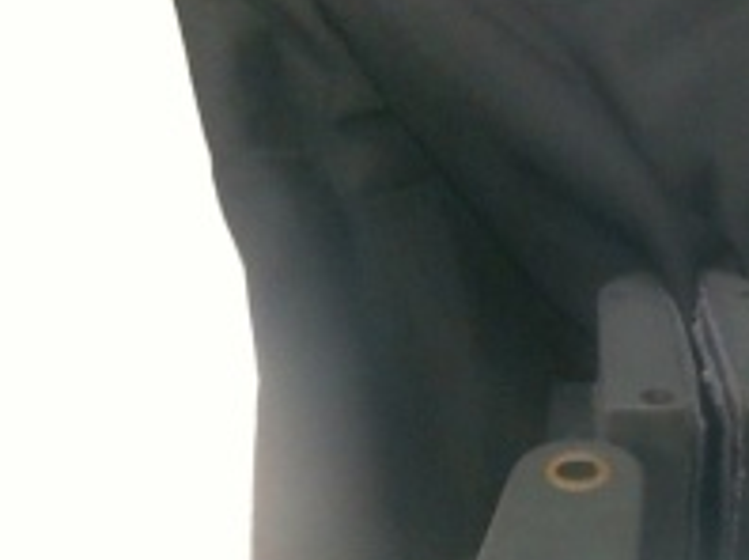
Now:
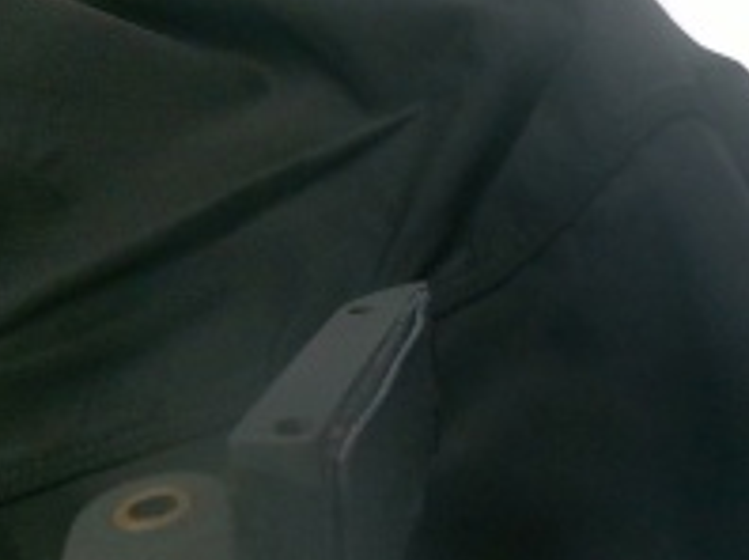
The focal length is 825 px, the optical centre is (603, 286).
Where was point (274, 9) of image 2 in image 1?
out of view
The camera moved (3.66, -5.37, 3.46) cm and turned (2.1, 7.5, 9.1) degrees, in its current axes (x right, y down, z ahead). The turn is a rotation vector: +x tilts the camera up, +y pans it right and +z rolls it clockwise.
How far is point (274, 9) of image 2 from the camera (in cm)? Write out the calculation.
Match in image 1: out of view, so can't triangulate
Estimated depth ≈ 20.7 cm
